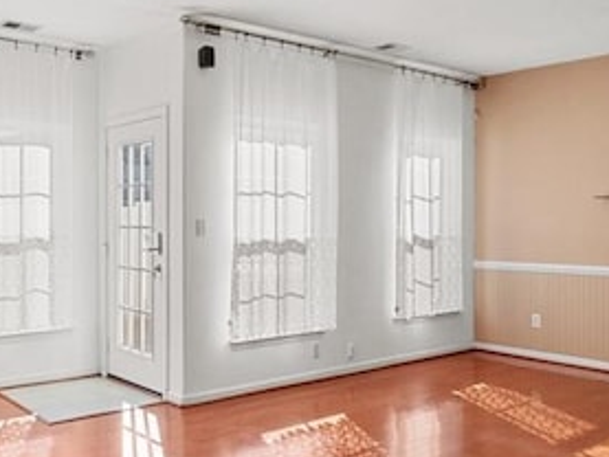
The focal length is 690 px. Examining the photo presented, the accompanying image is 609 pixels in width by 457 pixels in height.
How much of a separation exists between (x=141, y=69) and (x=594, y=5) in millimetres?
3075

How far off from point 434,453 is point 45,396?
261cm

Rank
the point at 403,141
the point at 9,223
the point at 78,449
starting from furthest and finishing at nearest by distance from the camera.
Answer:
the point at 403,141 > the point at 9,223 > the point at 78,449

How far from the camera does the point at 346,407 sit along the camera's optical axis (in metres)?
4.94

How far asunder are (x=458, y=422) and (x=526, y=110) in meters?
3.47

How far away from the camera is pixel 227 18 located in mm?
4840

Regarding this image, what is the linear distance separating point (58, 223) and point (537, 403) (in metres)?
3.72

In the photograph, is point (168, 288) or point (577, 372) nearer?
point (168, 288)

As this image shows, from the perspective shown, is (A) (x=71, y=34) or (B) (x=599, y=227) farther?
(B) (x=599, y=227)

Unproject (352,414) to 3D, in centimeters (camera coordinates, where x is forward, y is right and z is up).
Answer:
(478, 28, -124)

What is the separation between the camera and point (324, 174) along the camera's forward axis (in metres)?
5.69

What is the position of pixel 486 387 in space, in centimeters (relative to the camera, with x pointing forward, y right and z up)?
(574, 134, -122)

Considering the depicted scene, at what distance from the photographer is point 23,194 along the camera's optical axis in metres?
4.81

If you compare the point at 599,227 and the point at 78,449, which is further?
the point at 599,227

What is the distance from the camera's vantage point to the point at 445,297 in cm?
692

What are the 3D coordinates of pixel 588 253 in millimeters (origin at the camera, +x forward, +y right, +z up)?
(6700, 2386, -219)

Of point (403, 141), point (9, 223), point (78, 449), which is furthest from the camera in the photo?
point (403, 141)

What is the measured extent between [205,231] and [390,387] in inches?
75.5

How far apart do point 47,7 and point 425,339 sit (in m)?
4.42

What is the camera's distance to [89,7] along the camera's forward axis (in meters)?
4.32

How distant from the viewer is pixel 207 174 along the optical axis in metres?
4.88

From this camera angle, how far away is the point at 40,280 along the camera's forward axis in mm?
4979

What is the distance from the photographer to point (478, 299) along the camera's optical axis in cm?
738
